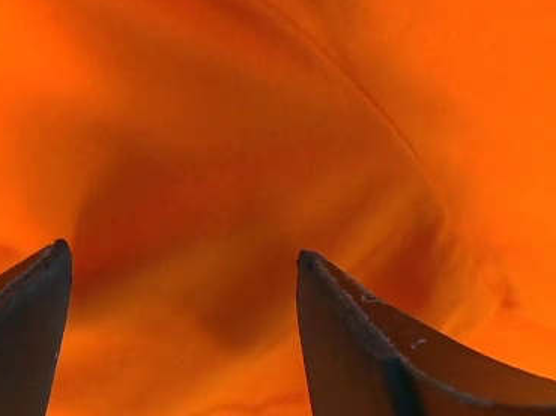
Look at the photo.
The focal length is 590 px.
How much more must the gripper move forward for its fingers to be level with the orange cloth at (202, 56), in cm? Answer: 3.2 cm.
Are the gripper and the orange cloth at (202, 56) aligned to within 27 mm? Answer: No.
